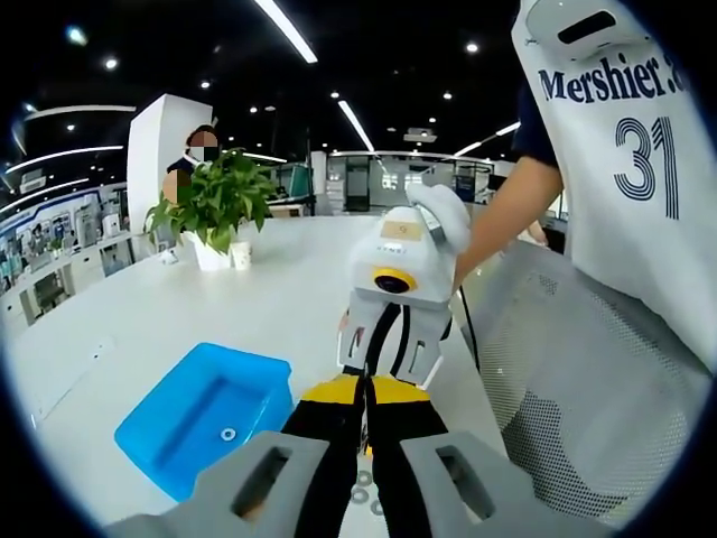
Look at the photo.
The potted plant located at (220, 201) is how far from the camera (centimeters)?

45 cm from the camera.

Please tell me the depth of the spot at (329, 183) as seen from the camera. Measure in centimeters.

Roughly 492 cm from the viewpoint.

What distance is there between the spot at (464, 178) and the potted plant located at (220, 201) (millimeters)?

They're about 5573 mm apart.

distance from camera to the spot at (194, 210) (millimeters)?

469 mm.

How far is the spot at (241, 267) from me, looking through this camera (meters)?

0.60 m.

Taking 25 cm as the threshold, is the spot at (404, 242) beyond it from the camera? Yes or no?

No

